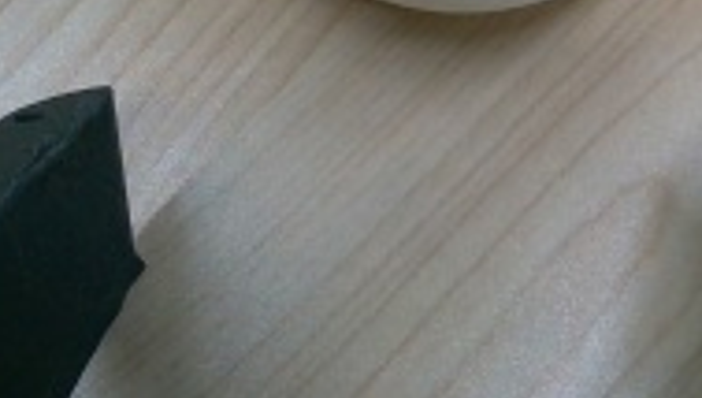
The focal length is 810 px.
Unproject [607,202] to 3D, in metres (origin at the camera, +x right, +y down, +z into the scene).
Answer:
(0.038, 0.001, 0.118)

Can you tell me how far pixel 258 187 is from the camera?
0.12 meters

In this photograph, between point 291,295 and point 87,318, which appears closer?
point 87,318

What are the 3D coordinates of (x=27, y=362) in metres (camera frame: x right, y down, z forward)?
(-0.030, 0.015, 0.078)

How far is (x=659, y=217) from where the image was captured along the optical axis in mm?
117

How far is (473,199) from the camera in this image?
118 mm

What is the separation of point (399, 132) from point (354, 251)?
0.065 ft

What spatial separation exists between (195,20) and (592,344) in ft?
0.26

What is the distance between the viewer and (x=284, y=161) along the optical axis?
12.1 centimetres

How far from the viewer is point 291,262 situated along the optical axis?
11.5cm

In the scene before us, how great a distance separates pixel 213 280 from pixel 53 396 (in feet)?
0.11

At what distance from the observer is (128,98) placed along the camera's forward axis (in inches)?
4.90

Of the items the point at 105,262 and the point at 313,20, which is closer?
the point at 105,262

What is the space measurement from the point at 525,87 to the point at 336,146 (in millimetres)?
31

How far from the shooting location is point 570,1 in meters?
0.13

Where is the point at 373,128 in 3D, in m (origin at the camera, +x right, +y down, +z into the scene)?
(0.004, -0.011, 0.122)

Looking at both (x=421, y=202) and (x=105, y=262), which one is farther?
(x=421, y=202)

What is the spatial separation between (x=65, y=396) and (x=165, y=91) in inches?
2.13

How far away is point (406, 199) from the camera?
0.12m

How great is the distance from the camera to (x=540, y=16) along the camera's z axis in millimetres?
128
